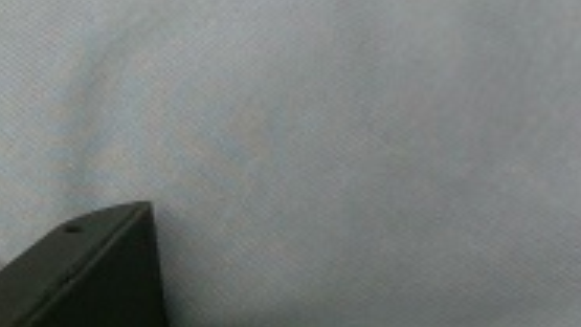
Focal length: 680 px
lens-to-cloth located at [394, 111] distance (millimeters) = 111
